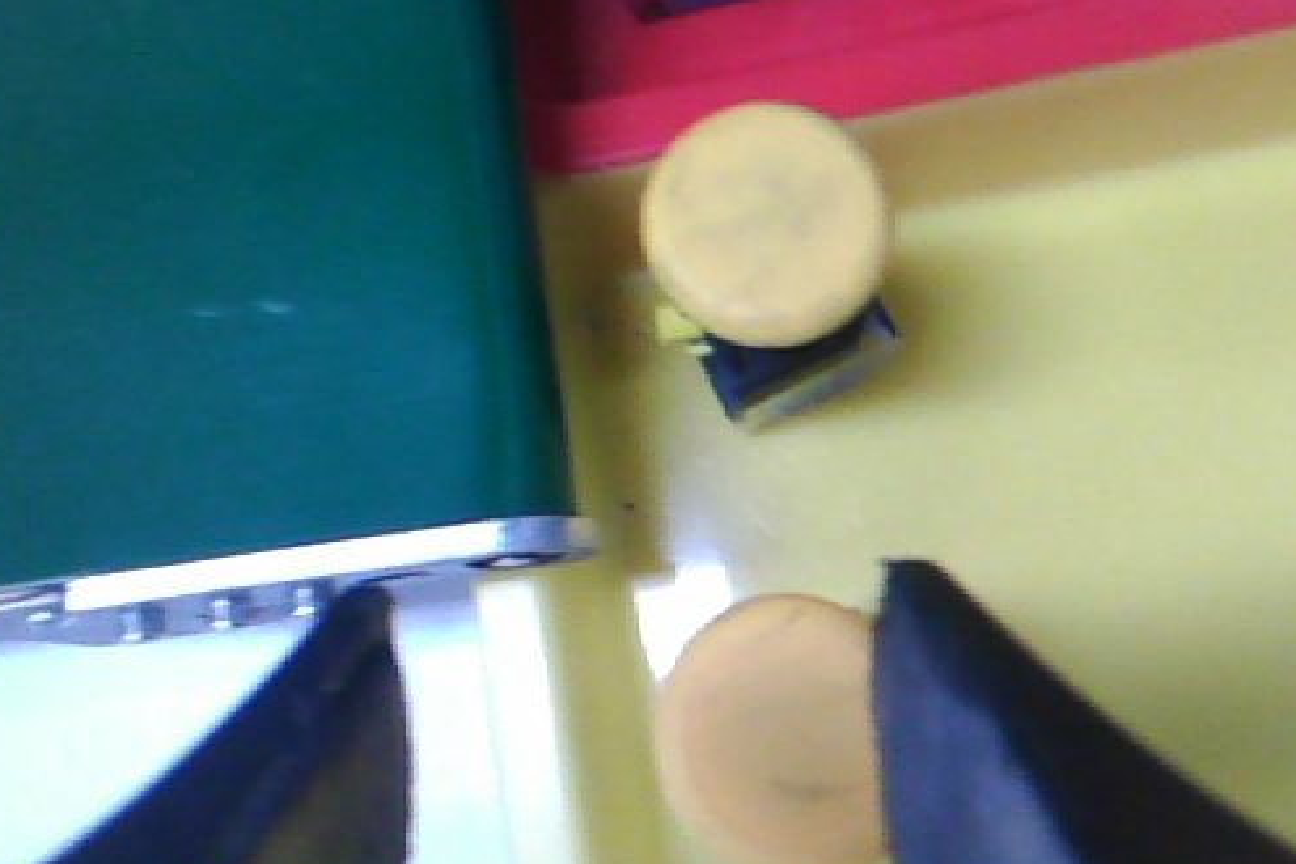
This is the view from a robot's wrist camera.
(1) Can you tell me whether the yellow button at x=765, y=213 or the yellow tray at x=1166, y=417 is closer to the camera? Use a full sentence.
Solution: Of the yellow button at x=765, y=213 and the yellow tray at x=1166, y=417, the shallower in depth is the yellow button.
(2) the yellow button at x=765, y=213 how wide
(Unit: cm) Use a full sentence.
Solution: A gripper closing on the yellow button at x=765, y=213 needs an opening of about 3.7 cm.
